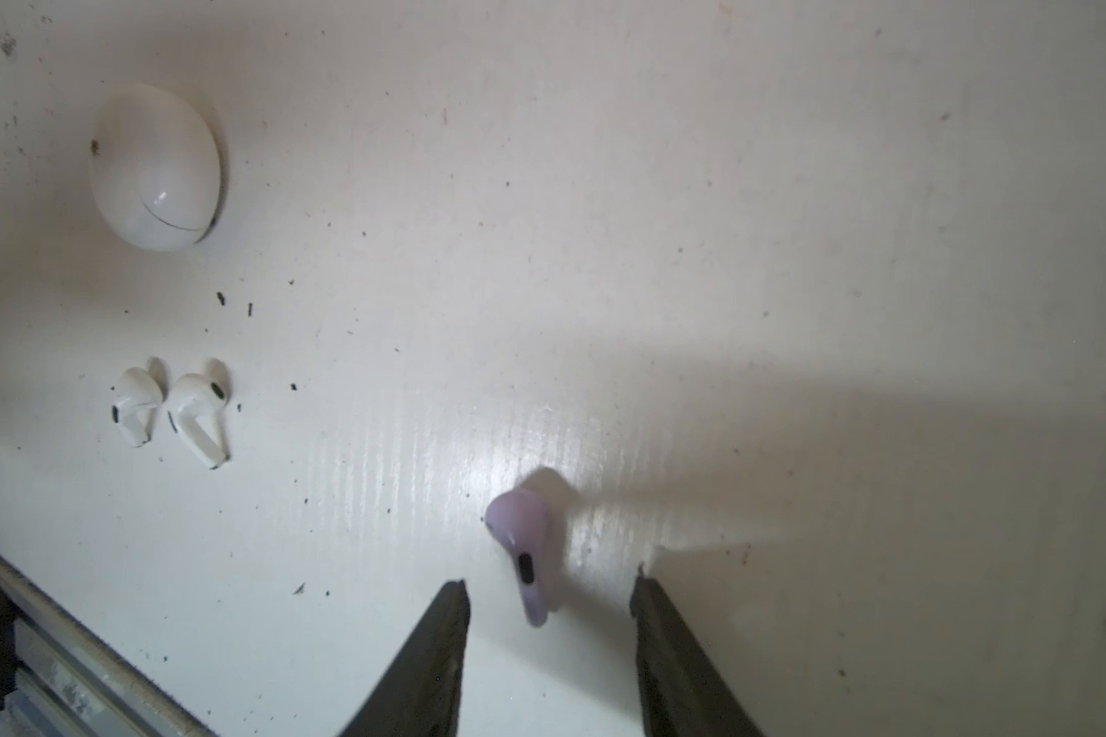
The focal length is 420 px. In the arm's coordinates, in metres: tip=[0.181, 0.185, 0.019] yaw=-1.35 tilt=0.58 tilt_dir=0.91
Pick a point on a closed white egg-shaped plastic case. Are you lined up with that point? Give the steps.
Closed white egg-shaped plastic case: pixel (154, 166)
Where the gripper would land: (564, 576)
Offset right in the image ≈ -0.128 m
Offset up in the image ≈ 0.107 m
Image right, in the arm's axes = (cos(yaw), sin(yaw)) = (cos(-1.35), sin(-1.35)) = (0.219, -0.976)
Image up, in the arm's axes = (-sin(yaw), cos(yaw)) = (0.976, 0.219)
Move = offset right × image right + offset up × image up = -0.128 × (0.219, -0.976) + 0.107 × (0.976, 0.219) = (0.076, 0.148) m
New position = tip + move = (0.181, 0.185) + (0.076, 0.148) = (0.257, 0.333) m
Length of the move = √(0.076² + 0.148²) = 0.166 m
Lined up (within 0.02 m)? 0.166 ≥ 0.02, so no
